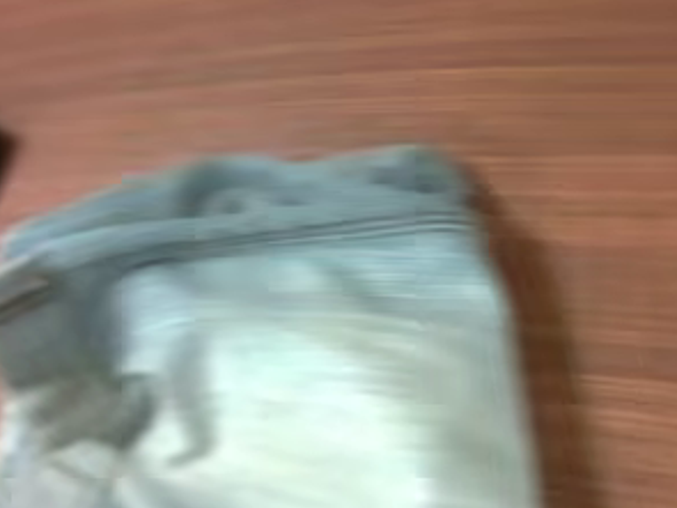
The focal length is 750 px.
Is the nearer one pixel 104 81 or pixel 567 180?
pixel 567 180

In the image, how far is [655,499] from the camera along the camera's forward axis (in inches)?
10.36

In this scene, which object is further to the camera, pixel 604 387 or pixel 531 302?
pixel 531 302

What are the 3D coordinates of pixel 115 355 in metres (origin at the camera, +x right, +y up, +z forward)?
(-0.092, -0.043, 0.319)

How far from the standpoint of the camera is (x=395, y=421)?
0.848 feet

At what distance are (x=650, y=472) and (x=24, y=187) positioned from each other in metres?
0.37

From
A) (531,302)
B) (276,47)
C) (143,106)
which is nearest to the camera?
(531,302)

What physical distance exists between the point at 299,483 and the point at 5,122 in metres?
0.31

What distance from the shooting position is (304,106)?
37.8cm

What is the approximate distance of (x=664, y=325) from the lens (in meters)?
0.28

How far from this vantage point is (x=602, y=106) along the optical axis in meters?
0.31

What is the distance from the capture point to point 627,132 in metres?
0.30

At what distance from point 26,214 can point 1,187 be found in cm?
2.9

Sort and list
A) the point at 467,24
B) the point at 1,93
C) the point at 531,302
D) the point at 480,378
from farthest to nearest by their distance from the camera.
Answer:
1. the point at 1,93
2. the point at 467,24
3. the point at 531,302
4. the point at 480,378

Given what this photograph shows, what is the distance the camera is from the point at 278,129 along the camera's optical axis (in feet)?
1.25

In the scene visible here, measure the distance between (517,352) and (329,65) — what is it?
0.17 metres

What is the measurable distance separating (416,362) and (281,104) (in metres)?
0.17

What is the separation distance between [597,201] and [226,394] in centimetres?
17.0

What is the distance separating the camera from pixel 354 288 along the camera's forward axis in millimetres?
281

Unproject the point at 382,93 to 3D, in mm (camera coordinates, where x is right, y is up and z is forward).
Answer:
(22, 76, 360)

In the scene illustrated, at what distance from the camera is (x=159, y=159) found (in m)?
0.41

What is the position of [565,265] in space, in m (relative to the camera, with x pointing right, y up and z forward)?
(0.094, -0.005, 0.301)

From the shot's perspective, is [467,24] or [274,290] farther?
[467,24]
